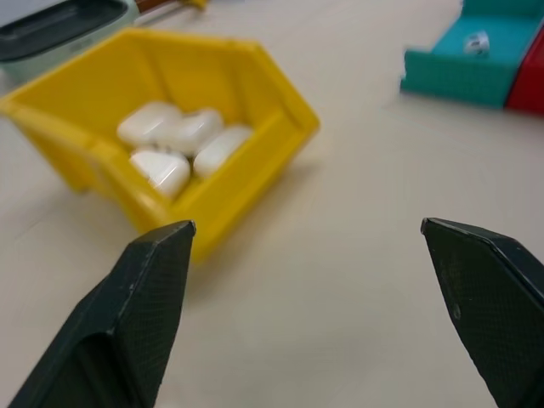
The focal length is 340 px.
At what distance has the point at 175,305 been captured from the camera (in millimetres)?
80

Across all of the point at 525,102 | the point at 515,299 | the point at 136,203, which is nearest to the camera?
the point at 515,299

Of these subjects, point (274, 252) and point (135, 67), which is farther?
point (135, 67)

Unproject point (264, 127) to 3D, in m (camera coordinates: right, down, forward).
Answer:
(-0.003, -0.051, 0.215)

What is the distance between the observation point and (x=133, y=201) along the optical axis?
0.172m

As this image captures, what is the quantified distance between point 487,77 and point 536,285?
24.3 centimetres

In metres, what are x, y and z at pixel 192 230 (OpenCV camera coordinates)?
(-0.023, 0.007, 0.100)

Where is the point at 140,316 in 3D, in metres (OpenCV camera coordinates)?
(-0.024, 0.020, 0.062)

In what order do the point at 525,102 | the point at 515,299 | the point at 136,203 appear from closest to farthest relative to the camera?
the point at 515,299 → the point at 136,203 → the point at 525,102

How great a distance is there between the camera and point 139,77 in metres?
0.294

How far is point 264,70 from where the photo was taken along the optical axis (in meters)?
0.212

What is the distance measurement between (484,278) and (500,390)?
2.2 centimetres

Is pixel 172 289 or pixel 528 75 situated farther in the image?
pixel 528 75

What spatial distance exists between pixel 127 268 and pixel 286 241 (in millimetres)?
153

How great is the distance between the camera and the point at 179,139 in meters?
0.255

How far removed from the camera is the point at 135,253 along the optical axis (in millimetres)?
71

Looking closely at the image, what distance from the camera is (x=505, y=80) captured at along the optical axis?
0.239 metres

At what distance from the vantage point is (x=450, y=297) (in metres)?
0.086

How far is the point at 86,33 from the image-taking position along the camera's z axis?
43.3cm

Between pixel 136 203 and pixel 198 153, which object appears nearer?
pixel 136 203

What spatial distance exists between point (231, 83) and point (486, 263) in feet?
0.682

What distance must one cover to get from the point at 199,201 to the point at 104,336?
5.46 inches

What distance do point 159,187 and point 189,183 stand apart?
23mm
